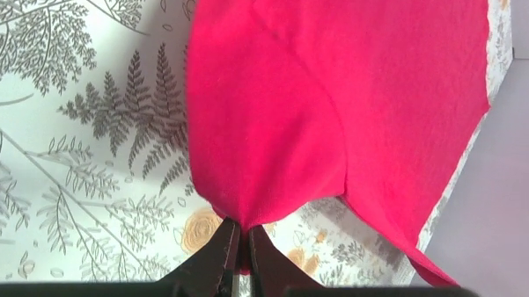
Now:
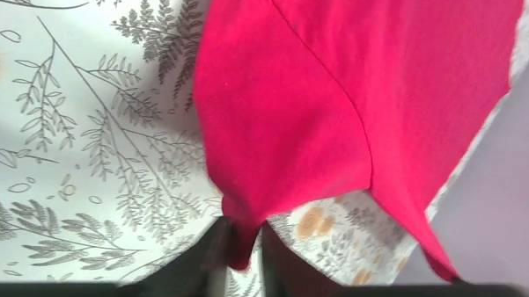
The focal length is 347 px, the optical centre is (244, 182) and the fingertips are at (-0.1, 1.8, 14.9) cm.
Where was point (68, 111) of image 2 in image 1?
[20, 193]
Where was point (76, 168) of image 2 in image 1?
[33, 245]
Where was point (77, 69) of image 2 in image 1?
[27, 155]
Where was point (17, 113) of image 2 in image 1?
out of view
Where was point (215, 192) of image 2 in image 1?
[184, 248]
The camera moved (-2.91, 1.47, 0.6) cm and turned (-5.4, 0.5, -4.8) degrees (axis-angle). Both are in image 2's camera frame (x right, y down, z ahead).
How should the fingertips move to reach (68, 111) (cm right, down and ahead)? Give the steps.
In image 1: (20, 193)
Lens distortion: small
Corrected for the turn = (20, 193) rotated by (5.4, -0.5, 4.8) degrees = (16, 141)
Disparity in x = 16 - 68 = -52 px
Pixels from centre = 16 - 244 = -228 px
Depth = (focal length * move right - pixels from centre * move ahead) / disparity = (347 * (-2.91) - (-228) * 0.6) / (-52) = (-1009.77 - (-136.8)) / (-52) = -872.97 / (-52) = 16.8 cm
Right of the camera ≈ -8.7 cm
Down from the camera ≈ -3.5 cm
Offset = (right, down, depth) - fingertips = (-8.7, -3.5, 16.8) - (-0.1, 1.8, 14.9) = (-8.6, -5.3, 1.9) cm
Between the fingers? no
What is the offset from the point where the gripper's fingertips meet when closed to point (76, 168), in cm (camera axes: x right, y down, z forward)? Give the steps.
In image 1: (33, 245)
Lens distortion: small
Corrected for the turn = (33, 245) rotated by (5.4, -0.5, 4.8) degrees = (28, 194)
Disparity in x = 28 - 76 = -48 px
Pixels from centre = 28 - 244 = -216 px
Depth = (focal length * move right - pixels from centre * move ahead) / disparity = (347 * (-2.91) - (-216) * 0.6) / (-48) = (-1009.77 - (-129.6)) / (-48) = -880.17 / (-48) = 18.3 cm
Right of the camera ≈ -9.0 cm
Down from the camera ≈ -0.8 cm
Offset = (right, down, depth) - fingertips = (-9.0, -0.8, 18.3) - (-0.1, 1.8, 14.9) = (-8.9, -2.6, 3.4) cm
Between the fingers? no
